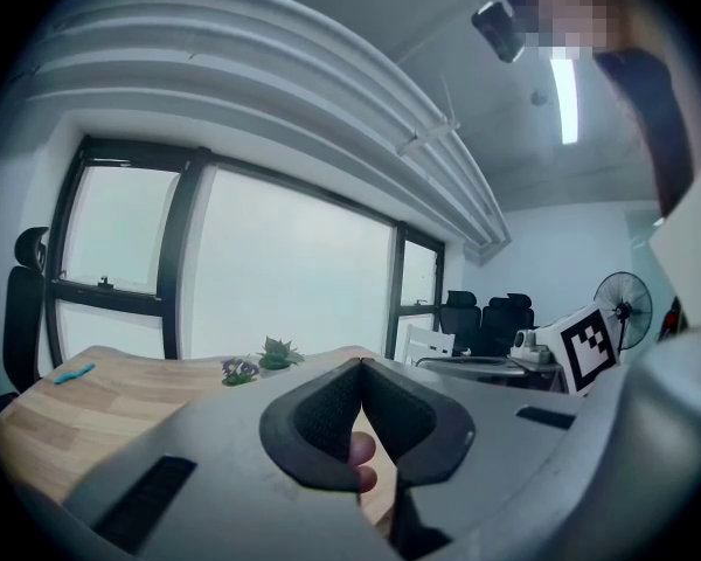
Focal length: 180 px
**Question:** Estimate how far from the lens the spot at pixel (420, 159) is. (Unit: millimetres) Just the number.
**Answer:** 1005

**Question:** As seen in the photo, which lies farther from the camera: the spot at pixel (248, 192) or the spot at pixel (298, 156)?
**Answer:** spot at pixel (248, 192)

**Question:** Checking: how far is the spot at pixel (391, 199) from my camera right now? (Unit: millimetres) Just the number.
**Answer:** 1250

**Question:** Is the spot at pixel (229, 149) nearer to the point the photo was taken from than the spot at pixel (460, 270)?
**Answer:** Yes

